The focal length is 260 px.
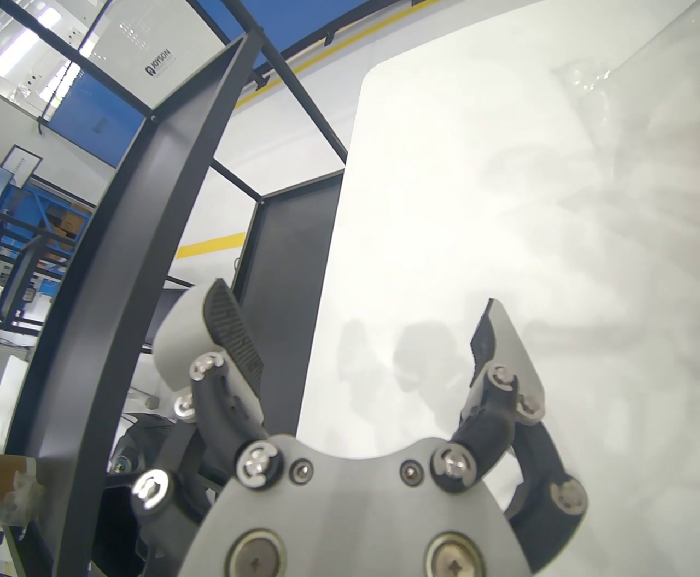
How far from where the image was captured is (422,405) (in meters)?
0.19

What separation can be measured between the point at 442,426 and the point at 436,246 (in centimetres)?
14.5

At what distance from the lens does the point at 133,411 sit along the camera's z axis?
1496mm

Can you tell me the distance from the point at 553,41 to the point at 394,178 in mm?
220

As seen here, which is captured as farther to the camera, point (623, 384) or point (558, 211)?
point (558, 211)

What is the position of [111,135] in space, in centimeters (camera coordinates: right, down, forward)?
(-279.8, -173.9, 275.7)

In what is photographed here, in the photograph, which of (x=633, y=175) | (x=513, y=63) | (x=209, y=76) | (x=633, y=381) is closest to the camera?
(x=633, y=381)

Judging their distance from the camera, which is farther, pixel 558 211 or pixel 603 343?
pixel 558 211

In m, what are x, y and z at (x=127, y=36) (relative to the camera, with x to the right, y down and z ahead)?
(-1.888, -2.066, 1.885)

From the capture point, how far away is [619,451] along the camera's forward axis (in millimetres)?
132

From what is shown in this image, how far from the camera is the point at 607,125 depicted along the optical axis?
192mm

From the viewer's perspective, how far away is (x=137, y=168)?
522mm

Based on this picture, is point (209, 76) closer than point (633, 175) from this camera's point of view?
No

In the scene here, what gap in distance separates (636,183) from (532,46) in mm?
203

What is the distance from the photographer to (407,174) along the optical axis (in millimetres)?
279

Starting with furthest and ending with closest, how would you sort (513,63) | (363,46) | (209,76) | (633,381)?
1. (363,46)
2. (209,76)
3. (513,63)
4. (633,381)

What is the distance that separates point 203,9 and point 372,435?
2848mm

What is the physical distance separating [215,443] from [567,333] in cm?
20.1

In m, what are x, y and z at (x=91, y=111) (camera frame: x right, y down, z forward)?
(-2.819, -1.877, 2.506)

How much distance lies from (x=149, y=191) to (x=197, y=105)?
0.18 meters

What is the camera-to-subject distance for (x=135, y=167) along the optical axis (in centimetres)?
52.8

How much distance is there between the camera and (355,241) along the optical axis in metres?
0.28

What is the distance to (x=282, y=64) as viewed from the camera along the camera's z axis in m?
0.46
